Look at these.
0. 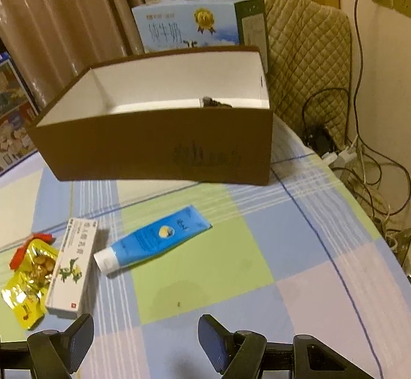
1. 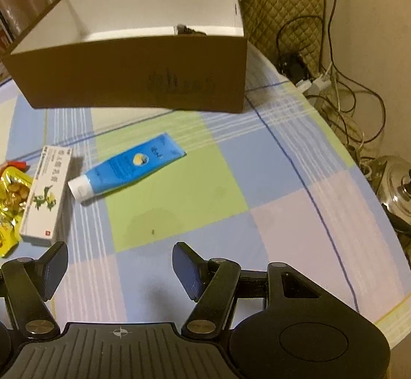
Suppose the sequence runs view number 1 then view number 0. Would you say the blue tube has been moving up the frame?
No
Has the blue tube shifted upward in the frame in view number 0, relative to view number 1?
No
